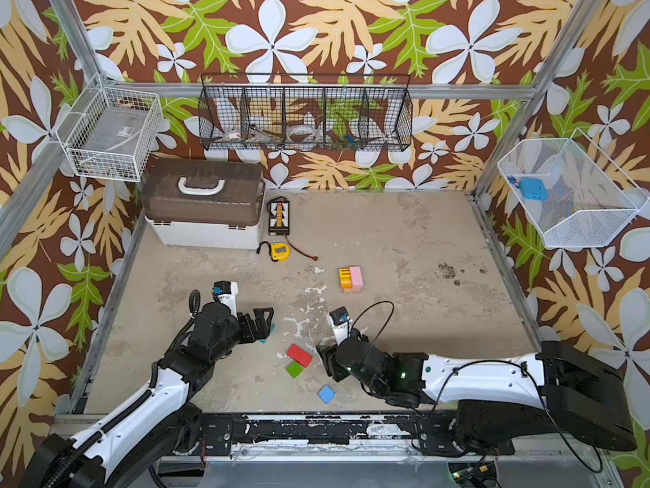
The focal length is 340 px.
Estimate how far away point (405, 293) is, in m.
0.984
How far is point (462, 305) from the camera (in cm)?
96.3
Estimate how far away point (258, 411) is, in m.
0.789
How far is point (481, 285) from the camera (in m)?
0.998
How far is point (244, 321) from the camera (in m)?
0.749
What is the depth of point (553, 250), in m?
0.899
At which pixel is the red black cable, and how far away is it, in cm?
(313, 257), 105.1 cm
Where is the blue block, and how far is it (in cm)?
(327, 394), 80.8 cm
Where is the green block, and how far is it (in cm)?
(295, 369), 84.8 cm
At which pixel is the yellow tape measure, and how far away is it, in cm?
(281, 252), 104.2 cm
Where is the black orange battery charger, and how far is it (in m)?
(278, 215), 1.142 m
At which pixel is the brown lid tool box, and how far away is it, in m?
(204, 213), 0.966 m
